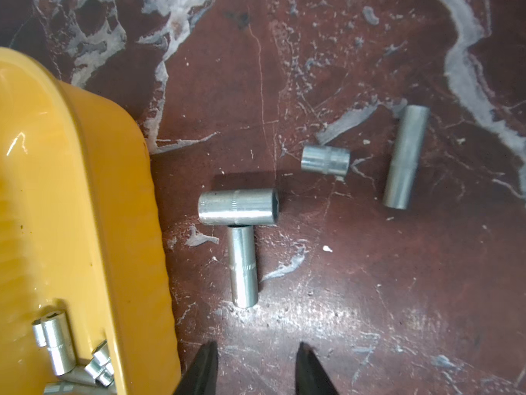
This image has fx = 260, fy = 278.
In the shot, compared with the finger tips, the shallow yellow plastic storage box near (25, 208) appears higher.
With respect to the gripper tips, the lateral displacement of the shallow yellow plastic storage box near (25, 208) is 20 cm left.
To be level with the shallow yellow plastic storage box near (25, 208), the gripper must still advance 13 cm.
